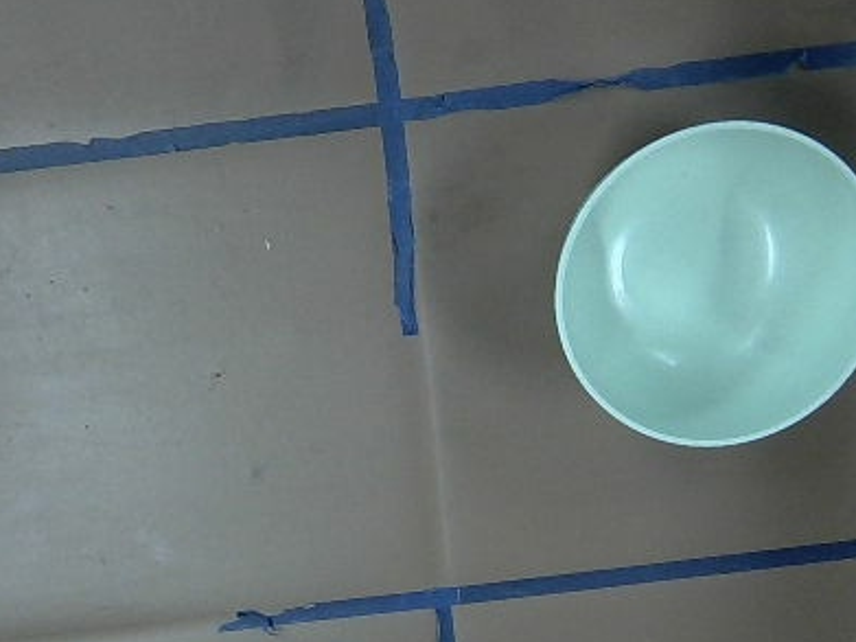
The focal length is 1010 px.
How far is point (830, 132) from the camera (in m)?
0.45
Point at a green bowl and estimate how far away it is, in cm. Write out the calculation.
Location: (723, 261)
Edge pixels: (721, 123), (721, 443)
Size in the image = 443 − 123 = 320 px
Actual size ≈ 13.4 cm
Depth = focal length × actual size / size in the image = 1010 × 13.4 / 320 = 42.3 cm
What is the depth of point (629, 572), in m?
0.50
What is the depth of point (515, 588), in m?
0.50
